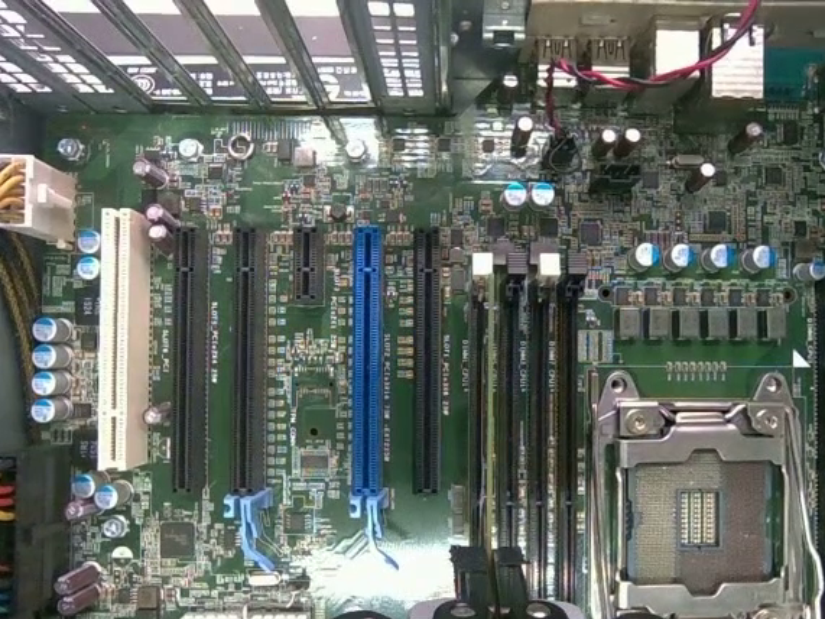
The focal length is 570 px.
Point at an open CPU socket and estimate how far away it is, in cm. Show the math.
Pixel: (702, 499)
Endpoints: (590, 514), (810, 518)
Size in the image = sqrt((810 - 590)^2 + (518 - 514)^2) = 220 px
Physical size: about 7.7 cm
Distance from the camera = focal length * physical size / size in the image = 570 * 7.7 / 220 = 19.9 cm
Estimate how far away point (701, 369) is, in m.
0.202
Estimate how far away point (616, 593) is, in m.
0.197
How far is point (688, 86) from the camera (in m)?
0.183
